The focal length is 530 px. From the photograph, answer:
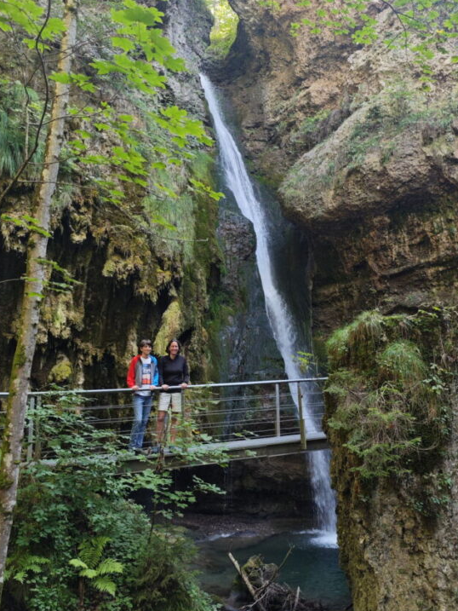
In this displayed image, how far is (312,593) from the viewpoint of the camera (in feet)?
27.5

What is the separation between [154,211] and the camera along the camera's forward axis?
1161 cm

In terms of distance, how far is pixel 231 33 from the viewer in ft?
87.1

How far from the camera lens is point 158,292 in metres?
11.5

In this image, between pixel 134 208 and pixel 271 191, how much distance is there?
284 inches

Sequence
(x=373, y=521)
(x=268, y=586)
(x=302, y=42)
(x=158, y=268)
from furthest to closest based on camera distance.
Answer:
(x=302, y=42)
(x=158, y=268)
(x=268, y=586)
(x=373, y=521)

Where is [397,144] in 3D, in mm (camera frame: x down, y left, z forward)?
(-4037, -4238, 12823)

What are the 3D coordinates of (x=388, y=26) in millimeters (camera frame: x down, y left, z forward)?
(-8397, -4811, 15214)

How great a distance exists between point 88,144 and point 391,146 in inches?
286

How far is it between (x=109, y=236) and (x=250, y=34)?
13.2 m

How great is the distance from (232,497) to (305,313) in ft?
17.6

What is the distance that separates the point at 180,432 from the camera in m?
8.44

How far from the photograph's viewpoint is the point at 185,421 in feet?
19.2

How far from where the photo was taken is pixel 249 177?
17924 millimetres

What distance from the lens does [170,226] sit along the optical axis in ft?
13.2

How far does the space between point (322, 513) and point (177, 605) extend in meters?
8.31

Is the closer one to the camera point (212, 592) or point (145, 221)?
point (212, 592)

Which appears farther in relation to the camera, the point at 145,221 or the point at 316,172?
the point at 316,172

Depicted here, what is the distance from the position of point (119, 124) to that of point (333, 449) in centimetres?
410

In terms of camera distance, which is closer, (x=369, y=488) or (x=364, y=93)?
(x=369, y=488)

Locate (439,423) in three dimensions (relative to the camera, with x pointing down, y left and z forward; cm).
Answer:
(110, -198, 493)

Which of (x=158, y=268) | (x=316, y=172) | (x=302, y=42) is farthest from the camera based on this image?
(x=302, y=42)

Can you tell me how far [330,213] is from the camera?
13.8 metres
